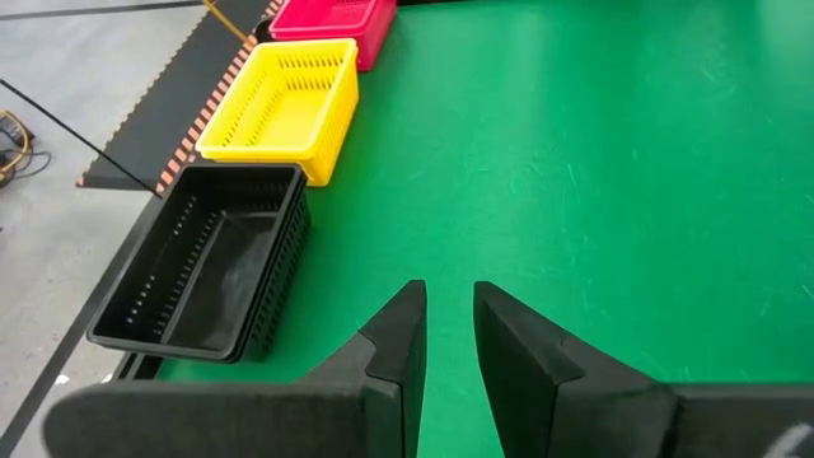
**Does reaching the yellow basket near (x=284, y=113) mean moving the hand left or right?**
The answer is left.

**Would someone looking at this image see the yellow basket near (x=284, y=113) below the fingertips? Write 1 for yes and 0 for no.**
0.

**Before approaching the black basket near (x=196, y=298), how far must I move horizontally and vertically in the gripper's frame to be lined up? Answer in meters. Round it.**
You'd move 0.19 m to the left and 0.11 m down.

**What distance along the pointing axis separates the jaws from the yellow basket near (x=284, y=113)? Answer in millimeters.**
368 mm along the approach axis.

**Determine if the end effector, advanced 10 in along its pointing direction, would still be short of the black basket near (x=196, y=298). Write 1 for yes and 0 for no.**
0

